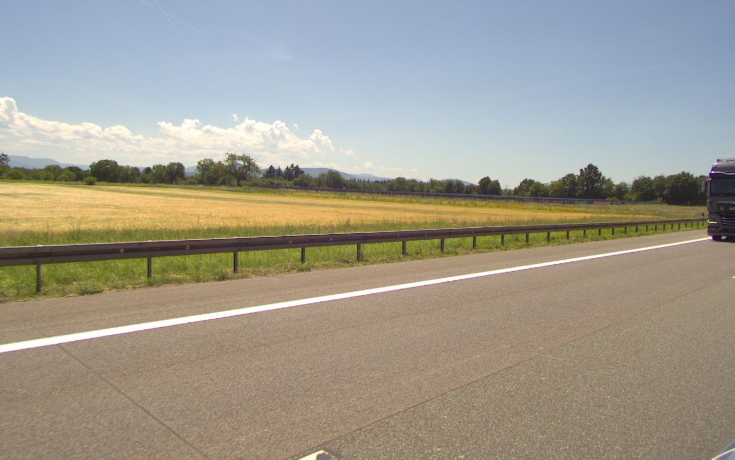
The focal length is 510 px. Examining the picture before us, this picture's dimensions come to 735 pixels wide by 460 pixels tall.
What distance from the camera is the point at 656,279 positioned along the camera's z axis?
36.6ft

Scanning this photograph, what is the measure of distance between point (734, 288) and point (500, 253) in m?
6.77

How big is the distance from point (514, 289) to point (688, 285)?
12.0 ft

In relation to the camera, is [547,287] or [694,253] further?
[694,253]

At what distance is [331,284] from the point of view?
370 inches

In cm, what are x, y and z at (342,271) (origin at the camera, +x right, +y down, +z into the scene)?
(-55, 88, 1117)

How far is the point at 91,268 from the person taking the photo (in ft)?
36.2

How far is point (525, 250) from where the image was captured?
17.3 m

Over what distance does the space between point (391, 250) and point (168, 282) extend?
9.48 meters

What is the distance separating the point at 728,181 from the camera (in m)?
26.7

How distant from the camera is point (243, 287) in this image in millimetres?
8901

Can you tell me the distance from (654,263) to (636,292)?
5596 mm

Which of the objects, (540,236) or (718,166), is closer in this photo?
(540,236)

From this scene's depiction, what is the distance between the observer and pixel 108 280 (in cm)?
984

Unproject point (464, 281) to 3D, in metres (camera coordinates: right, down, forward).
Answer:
(1.87, 0.94, 10.15)

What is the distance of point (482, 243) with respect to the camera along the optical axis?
19960 millimetres

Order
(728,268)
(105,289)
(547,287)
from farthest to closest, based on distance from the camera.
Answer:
(728,268), (547,287), (105,289)

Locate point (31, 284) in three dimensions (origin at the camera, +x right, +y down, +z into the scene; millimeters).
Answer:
(-6118, 967, 8796)

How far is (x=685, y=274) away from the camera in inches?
463

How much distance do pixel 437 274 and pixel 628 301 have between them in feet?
12.2

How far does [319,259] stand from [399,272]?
3.76 meters

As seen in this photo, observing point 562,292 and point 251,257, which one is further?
point 251,257

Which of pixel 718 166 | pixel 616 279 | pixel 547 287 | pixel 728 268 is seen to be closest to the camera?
pixel 547 287
